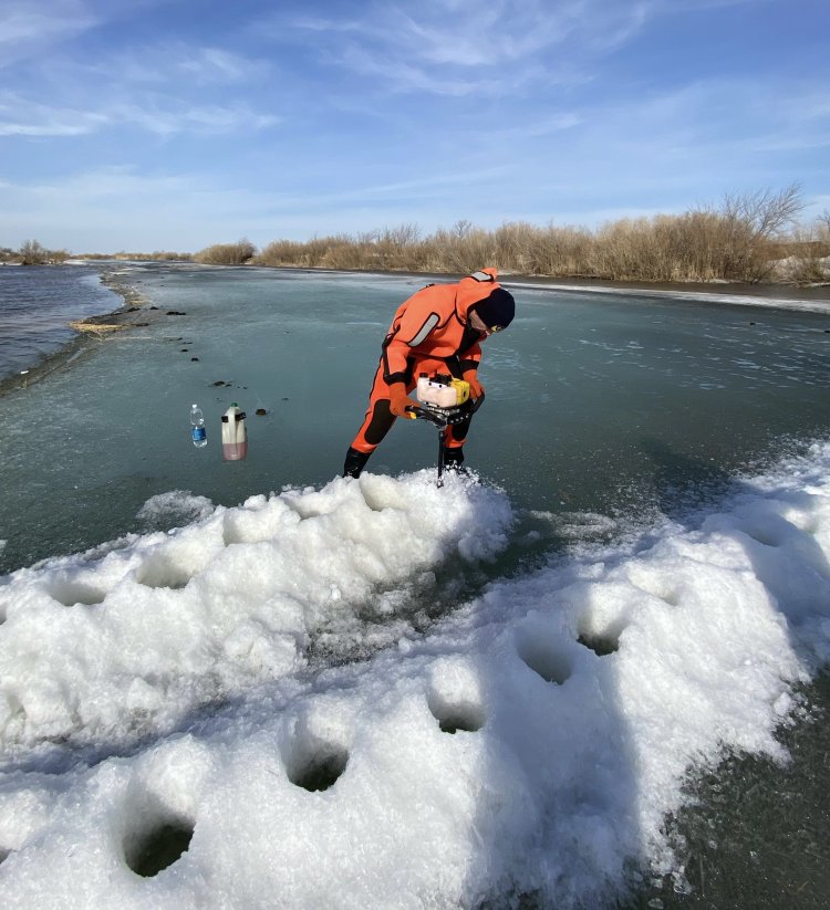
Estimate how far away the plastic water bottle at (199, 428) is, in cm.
452.0
